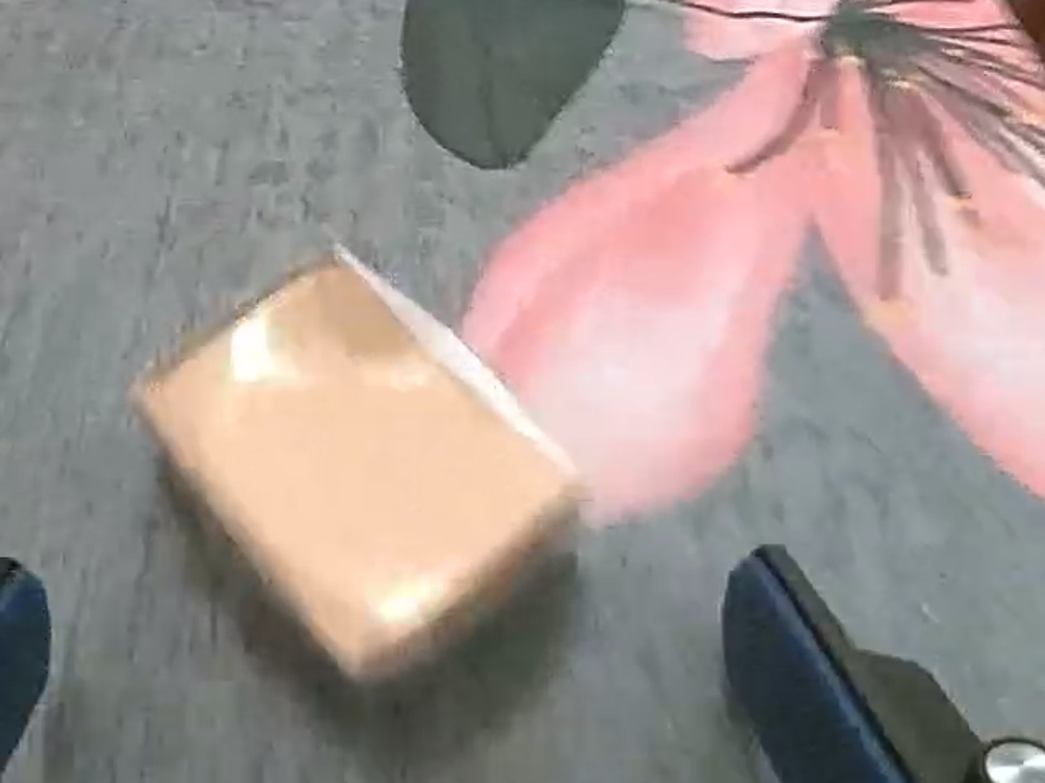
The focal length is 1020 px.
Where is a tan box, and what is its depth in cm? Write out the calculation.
Position in the image: (360, 462)
Edges: (242, 558), (480, 359)
Span in pixels = √((480 − 242)² + (558 − 359)²) = 310 px
True span ≈ 3.8 cm
Depth = focal length × true span / span in pixels = 1020 × 3.8 / 310 = 12.5 cm
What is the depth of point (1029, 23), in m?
1.01
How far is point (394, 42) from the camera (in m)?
0.20
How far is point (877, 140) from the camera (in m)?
0.17
